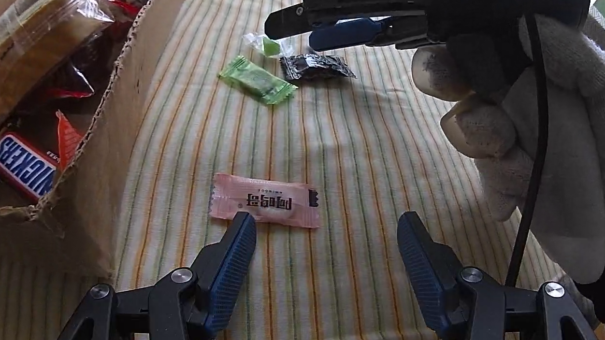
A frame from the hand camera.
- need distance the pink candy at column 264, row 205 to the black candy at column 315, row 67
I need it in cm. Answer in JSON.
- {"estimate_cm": 10.6}
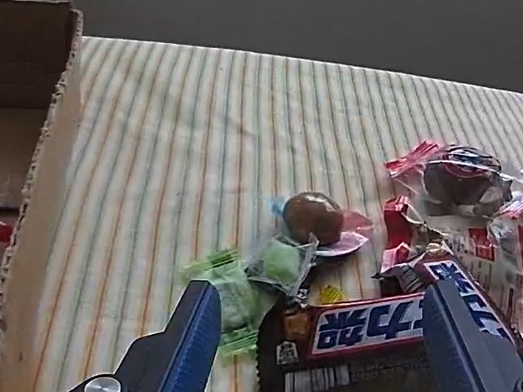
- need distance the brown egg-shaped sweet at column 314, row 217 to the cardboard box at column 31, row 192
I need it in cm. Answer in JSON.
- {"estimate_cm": 11.9}
